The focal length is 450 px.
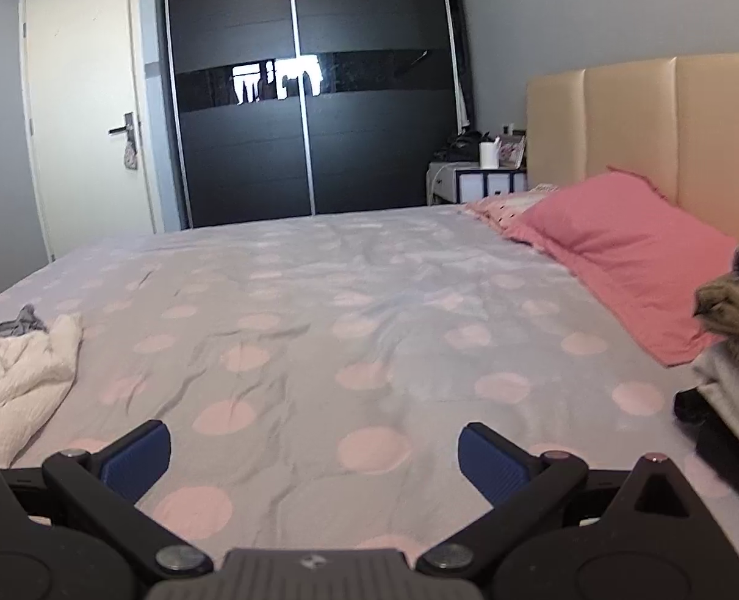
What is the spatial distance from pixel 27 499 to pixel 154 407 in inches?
19.29

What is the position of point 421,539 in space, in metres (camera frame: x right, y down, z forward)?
(0.045, 0.190, 0.328)

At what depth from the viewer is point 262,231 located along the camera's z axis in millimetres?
1514

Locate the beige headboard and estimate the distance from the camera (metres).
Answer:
[691, 132], 0.879 metres

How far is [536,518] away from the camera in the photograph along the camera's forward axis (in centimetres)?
6.8

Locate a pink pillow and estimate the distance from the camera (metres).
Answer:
[623,247], 0.833 metres

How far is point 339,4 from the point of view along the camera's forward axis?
2.277 metres

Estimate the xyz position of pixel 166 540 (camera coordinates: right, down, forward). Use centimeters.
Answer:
(-3.0, 3.6, 5.7)

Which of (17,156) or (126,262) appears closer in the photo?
(126,262)

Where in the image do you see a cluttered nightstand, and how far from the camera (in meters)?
(483, 174), 1.932 meters

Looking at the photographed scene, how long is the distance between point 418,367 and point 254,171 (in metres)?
2.253

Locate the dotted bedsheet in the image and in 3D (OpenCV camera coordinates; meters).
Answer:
[324, 333], at (-0.069, 0.051, 0.706)

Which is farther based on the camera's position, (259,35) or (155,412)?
(259,35)

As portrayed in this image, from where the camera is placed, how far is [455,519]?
34.5cm

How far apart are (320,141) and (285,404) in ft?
7.480

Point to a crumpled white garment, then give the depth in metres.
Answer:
(1,375), 0.472 metres

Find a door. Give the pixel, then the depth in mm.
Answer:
(86, 107), 2207 mm

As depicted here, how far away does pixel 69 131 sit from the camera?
2235 mm

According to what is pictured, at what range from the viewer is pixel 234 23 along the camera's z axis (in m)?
2.237

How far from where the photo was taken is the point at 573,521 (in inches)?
3.24

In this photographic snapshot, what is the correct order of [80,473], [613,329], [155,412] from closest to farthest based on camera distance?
[80,473], [155,412], [613,329]

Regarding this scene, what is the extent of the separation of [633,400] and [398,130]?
2.375 metres

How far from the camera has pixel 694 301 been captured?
368mm
